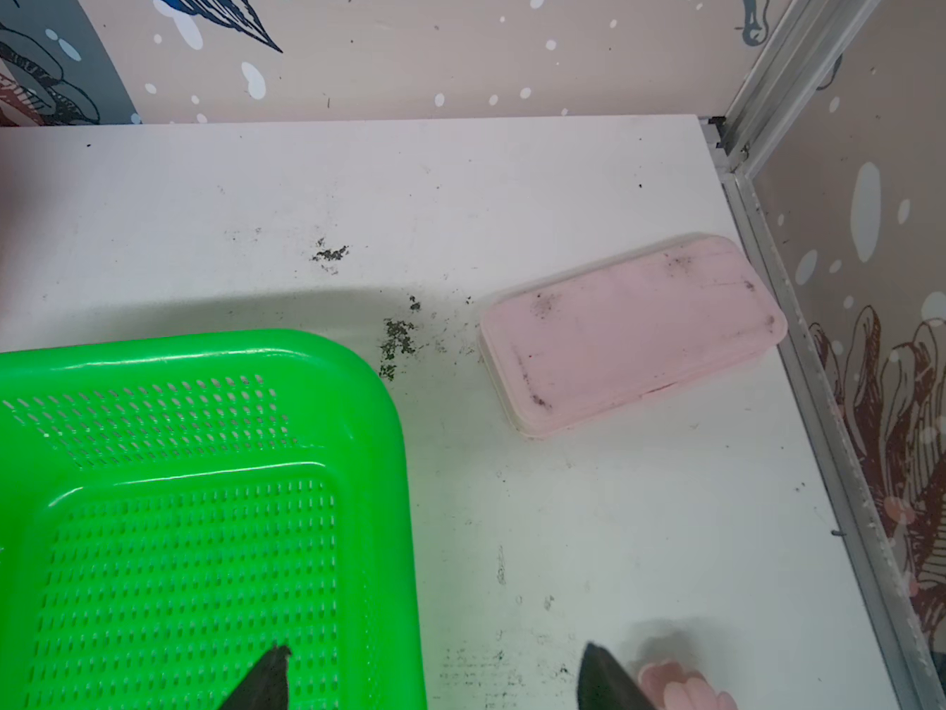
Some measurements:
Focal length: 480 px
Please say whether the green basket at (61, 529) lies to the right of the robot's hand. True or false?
false
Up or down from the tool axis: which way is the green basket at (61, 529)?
down
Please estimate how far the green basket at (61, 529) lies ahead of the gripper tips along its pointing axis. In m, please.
0.167
